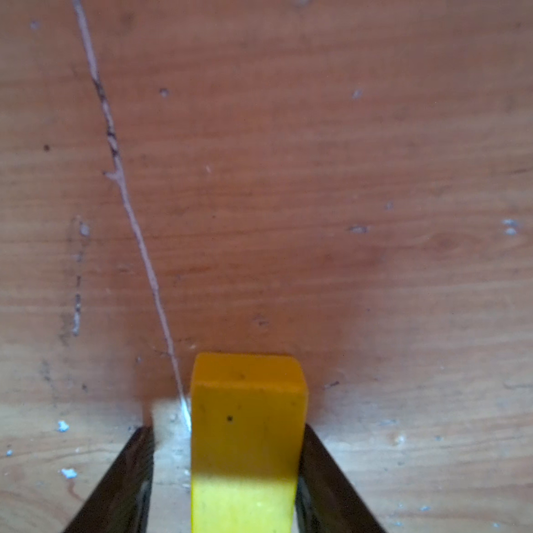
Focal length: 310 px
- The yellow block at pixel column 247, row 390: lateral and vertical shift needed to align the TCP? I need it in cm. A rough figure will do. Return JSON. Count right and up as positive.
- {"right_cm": 0, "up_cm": 3}
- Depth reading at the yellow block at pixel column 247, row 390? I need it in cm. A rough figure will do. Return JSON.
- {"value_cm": 7}
